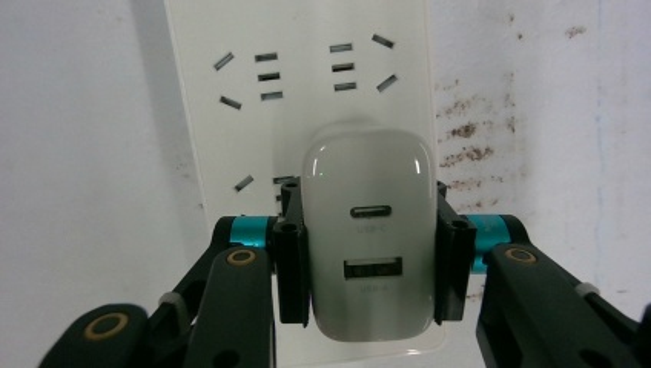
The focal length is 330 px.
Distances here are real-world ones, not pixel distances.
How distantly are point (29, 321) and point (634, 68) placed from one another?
0.972ft

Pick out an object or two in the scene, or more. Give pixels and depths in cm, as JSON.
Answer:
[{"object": "white charger", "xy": [367, 253], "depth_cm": 7.8}]

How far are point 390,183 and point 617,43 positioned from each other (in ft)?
0.458

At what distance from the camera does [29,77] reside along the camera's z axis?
139 mm

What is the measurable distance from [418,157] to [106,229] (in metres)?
0.145

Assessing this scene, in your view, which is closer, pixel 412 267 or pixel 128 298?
pixel 412 267

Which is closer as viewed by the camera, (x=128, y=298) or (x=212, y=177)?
(x=212, y=177)

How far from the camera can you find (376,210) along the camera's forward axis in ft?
0.249

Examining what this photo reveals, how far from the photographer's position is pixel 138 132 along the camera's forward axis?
143 millimetres

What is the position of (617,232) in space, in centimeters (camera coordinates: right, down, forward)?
(13.7, 2.3, 15.5)

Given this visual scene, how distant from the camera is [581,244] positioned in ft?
0.510

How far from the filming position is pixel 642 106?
145mm

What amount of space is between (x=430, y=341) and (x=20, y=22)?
0.668 feet

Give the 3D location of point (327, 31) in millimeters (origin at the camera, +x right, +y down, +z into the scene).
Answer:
(1, -50, 110)

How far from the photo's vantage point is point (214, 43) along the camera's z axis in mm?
111

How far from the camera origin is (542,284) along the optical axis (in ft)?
0.202

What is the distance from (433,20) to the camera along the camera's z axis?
137 millimetres

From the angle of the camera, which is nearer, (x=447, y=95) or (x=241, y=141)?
(x=241, y=141)
